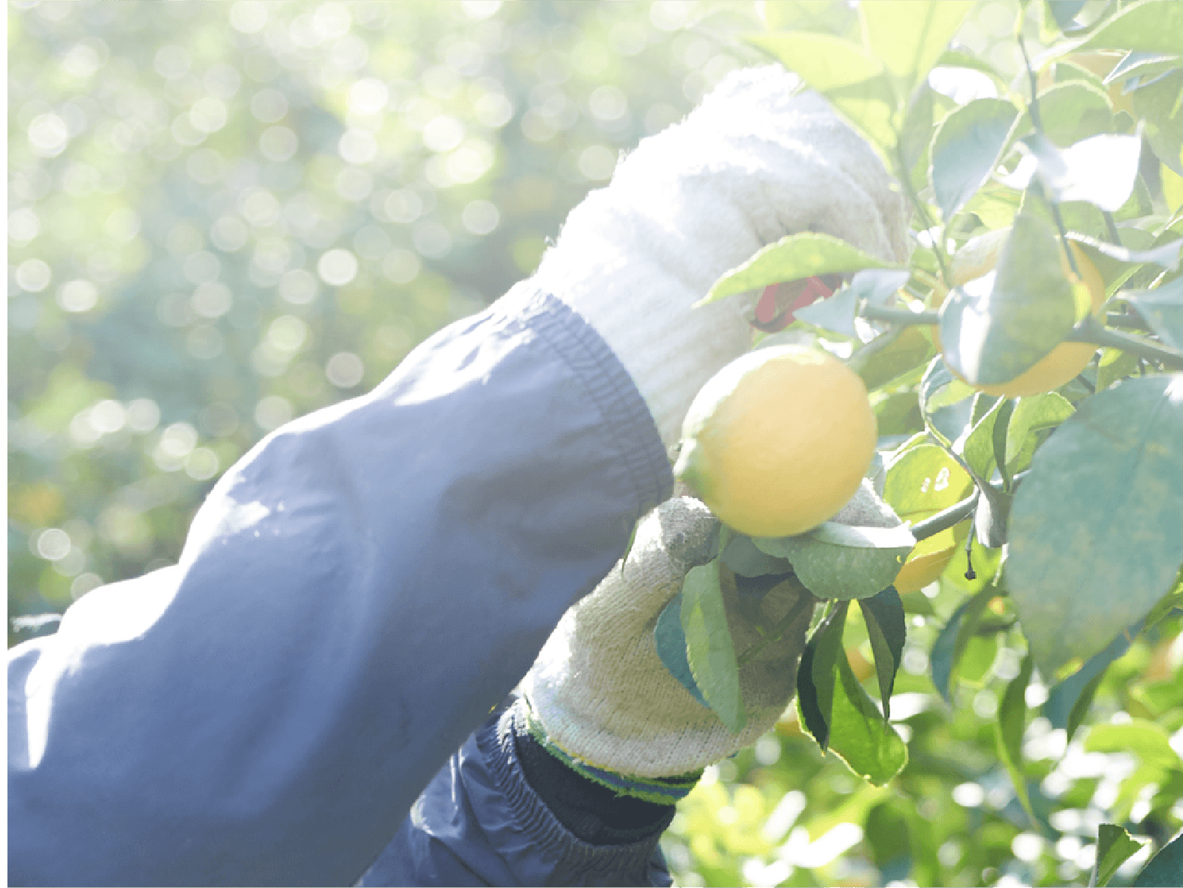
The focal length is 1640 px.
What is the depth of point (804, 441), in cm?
53.4
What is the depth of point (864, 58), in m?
0.521
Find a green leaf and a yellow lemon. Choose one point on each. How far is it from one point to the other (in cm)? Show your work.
Green leaf: at (1111, 512), depth ≈ 46.5 cm
Yellow lemon: at (778, 440), depth ≈ 53.3 cm
Offset across the image ≈ 9.6 cm
Depth offset = 53.3 - 46.5 = 6.8 cm
Straight-line distance = sqrt(offset across the image^2 + depth offset^2) = sqrt(9.6^2 + 6.8^2) = 11.8 cm
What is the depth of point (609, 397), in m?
0.702
